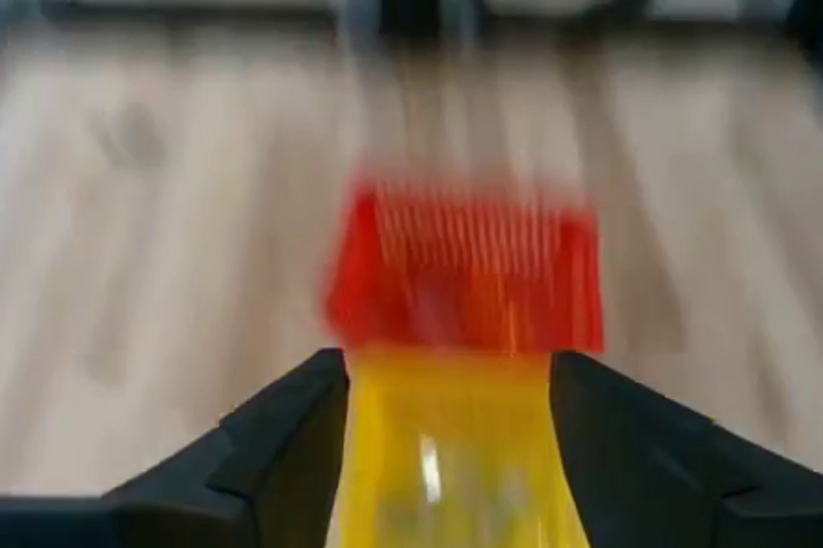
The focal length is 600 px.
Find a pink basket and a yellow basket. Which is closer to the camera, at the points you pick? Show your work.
Pink basket: pixel (463, 272), depth ≈ 40.1 cm
Yellow basket: pixel (450, 476), depth ≈ 32.9 cm
Comparison: 32.9 < 40.1
Closer: yellow basket
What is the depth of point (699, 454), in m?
0.068
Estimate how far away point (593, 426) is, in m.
0.087
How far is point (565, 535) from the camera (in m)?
0.307
